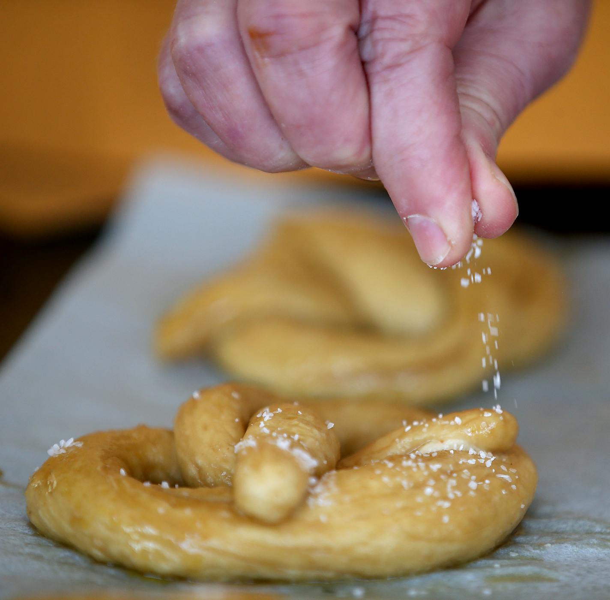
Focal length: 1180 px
true-size winner the blurred pretzel in background located at (368, 310) vs the pretzel knot located at (289, 490): The blurred pretzel in background
the blurred pretzel in background located at (368, 310) distance from lens: 37.7cm
